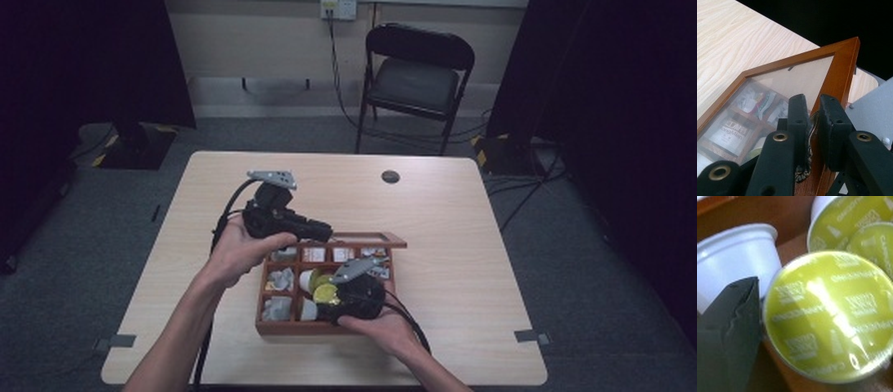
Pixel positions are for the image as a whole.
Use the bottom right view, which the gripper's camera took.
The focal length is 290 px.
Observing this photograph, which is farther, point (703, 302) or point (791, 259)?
point (791, 259)

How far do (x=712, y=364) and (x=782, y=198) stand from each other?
0.093m

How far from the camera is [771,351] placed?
0.464ft

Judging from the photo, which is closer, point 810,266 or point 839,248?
point 810,266

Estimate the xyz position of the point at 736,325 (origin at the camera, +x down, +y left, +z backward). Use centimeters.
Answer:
(0.8, 1.4, -7.3)

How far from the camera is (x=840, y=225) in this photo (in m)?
0.129

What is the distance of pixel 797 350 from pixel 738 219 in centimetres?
6.6

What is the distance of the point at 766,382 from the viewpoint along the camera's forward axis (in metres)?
0.136

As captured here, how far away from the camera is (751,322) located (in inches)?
3.45

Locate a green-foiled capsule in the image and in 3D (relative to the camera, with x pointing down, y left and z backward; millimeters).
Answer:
[827,286], at (-3, -13, -112)

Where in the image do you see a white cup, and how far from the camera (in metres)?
(724,256), 0.112 metres

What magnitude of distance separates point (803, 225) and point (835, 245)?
3.3cm

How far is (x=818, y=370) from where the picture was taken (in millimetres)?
101

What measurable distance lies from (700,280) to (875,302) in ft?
0.221

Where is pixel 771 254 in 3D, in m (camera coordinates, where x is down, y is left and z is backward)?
(-0.017, 0.010, -0.123)

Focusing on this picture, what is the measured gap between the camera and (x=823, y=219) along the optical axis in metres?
0.125

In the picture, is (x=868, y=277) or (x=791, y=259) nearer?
(x=868, y=277)

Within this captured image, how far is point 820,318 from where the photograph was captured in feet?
0.351

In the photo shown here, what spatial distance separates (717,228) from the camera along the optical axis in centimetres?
12.9
